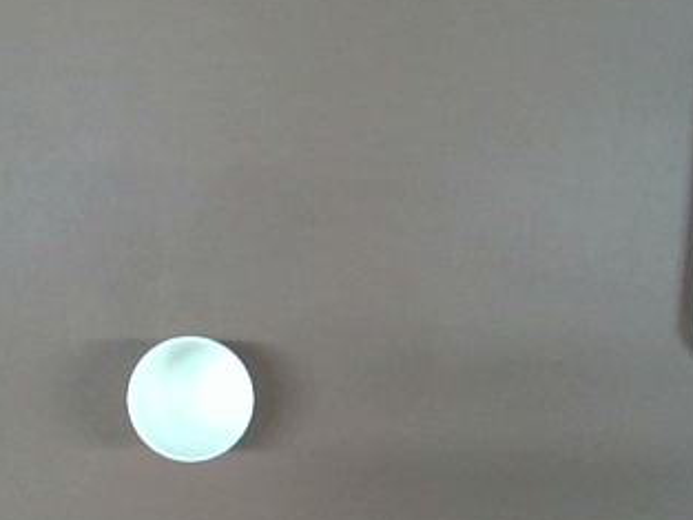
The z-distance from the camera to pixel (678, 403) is 0.642 metres.
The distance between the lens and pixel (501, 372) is 0.625 metres.
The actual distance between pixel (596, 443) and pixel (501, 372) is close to 0.085 metres.
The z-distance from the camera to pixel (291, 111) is 0.605 metres.
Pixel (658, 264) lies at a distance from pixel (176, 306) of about 0.340 metres.
